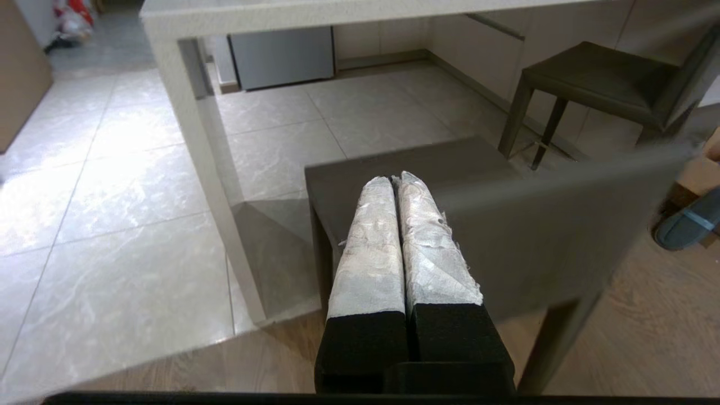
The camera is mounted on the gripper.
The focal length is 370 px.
The scene depth at the spot at <64, 247> is 1.3m.
The camera is separated from the spot at <570, 53> by 1.2m.
The estimated depth of the spot at <303, 234> from the camera is 1.4m.
